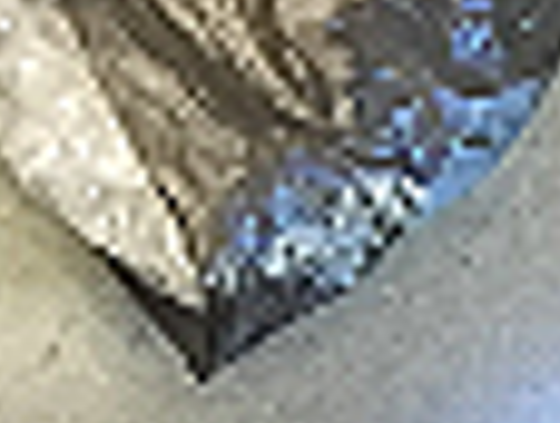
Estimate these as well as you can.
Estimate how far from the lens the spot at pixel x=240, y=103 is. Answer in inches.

That's 15.8 inches.

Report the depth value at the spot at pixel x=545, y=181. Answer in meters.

0.702 meters or so.

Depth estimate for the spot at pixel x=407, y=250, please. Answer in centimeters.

64.2 centimeters, roughly.

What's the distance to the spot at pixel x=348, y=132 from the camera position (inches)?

16.4 inches or so.

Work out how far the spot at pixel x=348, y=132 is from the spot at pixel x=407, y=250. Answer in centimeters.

Roughly 24.2 centimeters.

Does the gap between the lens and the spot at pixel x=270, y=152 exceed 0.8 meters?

No

